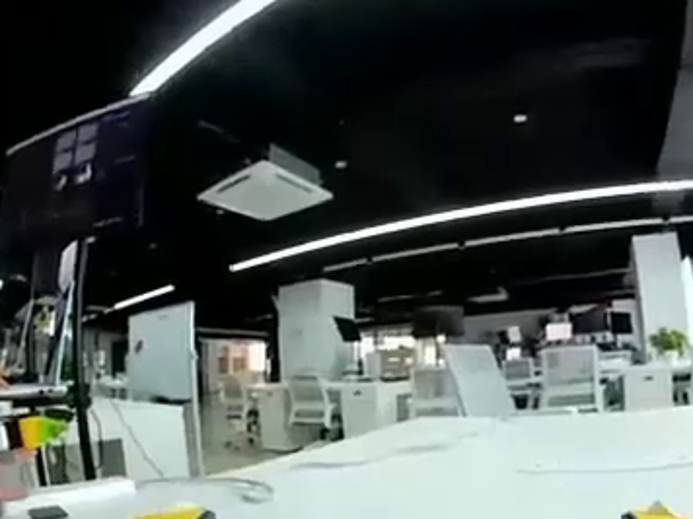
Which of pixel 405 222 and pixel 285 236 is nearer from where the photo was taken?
pixel 405 222

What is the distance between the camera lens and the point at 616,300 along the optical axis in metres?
4.873

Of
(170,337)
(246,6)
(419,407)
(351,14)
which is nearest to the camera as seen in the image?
(246,6)

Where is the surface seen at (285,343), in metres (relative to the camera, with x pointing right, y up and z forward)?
(-0.806, -1.056, 5.205)

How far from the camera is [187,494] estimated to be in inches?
18.84

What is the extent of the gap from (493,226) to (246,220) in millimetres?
2935

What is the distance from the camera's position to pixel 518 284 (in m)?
5.210

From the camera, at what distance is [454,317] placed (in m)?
4.318

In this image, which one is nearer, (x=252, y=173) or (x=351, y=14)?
(x=351, y=14)

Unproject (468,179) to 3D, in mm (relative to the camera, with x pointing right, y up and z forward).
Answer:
(1163, 813, 3882)

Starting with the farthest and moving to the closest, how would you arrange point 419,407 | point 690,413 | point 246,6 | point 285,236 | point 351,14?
1. point 285,236
2. point 419,407
3. point 351,14
4. point 246,6
5. point 690,413

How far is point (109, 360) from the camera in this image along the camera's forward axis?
4822mm

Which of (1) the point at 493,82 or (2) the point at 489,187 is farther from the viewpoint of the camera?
(2) the point at 489,187

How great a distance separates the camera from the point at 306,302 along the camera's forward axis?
5.273 metres

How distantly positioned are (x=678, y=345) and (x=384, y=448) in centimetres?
325.2

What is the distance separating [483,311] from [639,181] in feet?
9.004

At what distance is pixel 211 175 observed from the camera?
3.610 metres

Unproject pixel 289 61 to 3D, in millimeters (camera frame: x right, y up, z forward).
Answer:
(-410, 1292, 2434)

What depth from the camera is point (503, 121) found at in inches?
116.33

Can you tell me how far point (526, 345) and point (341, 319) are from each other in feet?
8.095

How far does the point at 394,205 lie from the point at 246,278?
229.3 centimetres

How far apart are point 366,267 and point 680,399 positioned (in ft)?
13.217

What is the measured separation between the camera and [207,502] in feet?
1.482
